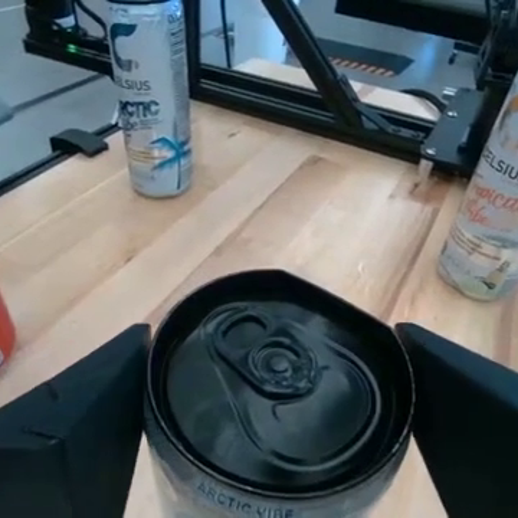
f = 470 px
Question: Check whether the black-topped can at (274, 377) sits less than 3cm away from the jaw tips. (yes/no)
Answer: Yes.

